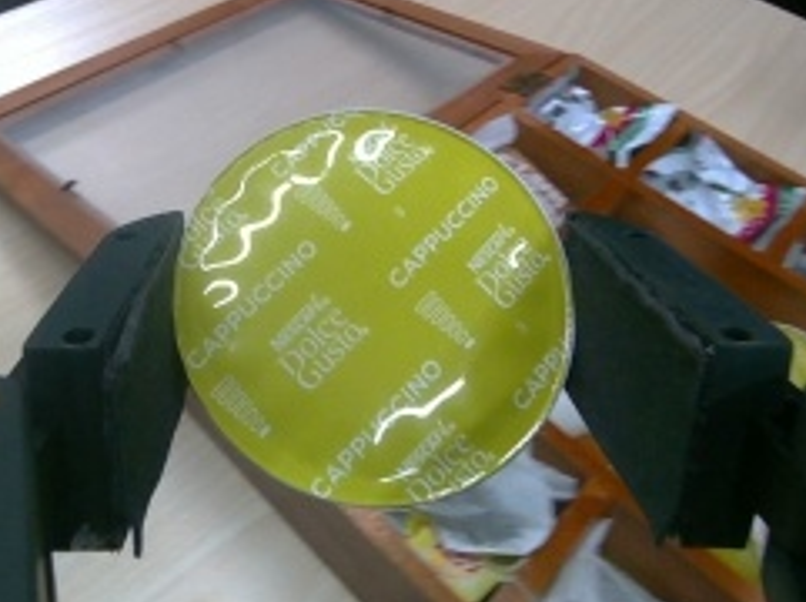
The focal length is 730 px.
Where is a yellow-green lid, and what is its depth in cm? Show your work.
Location: (376, 282)
Edges: (178, 307), (570, 307)
Apparent span = 570 - 178 = 392 px
True span ≈ 4.9 cm
Depth = focal length × true span / apparent span = 730 × 4.9 / 392 = 9.1 cm
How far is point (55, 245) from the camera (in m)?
0.327
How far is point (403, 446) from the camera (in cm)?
8.5
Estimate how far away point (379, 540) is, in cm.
20.0
